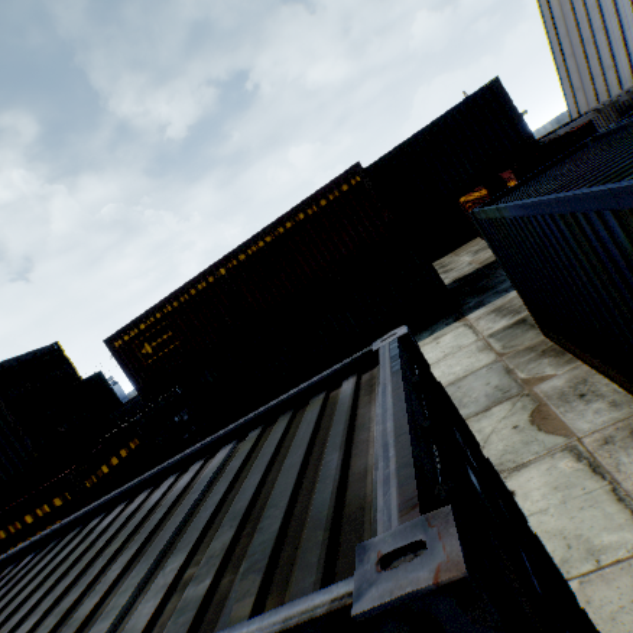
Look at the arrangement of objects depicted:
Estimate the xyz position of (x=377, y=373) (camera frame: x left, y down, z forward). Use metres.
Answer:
(-0.40, 0.39, 3.19)

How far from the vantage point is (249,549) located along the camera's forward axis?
1890mm

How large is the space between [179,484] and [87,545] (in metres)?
0.84

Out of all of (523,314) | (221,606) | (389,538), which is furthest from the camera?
(523,314)

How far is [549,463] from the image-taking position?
20.3 feet

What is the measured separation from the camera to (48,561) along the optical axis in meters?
3.66

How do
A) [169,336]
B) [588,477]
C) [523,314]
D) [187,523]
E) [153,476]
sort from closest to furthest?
[187,523] < [153,476] < [588,477] < [523,314] < [169,336]

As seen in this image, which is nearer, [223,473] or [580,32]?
[223,473]

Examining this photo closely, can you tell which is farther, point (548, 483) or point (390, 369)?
point (548, 483)

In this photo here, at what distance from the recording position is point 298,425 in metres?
3.21

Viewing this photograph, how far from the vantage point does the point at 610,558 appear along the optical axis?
450cm

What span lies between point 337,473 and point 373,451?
0.19 metres

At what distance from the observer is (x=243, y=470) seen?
2983mm

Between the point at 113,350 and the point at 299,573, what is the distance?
18.8m

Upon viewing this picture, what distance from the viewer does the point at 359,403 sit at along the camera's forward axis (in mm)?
2890

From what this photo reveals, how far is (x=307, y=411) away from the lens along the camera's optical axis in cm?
334

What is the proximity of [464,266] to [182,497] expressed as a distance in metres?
21.3

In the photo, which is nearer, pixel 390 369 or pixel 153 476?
pixel 390 369

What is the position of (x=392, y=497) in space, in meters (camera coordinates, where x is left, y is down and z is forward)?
(-0.23, 0.56, 1.43)

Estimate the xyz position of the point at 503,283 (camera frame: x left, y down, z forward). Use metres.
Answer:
(-6.04, -1.04, 15.65)

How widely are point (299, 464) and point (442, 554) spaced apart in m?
1.43

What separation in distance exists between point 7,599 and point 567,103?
40.5 meters

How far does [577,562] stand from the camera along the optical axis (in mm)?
4638
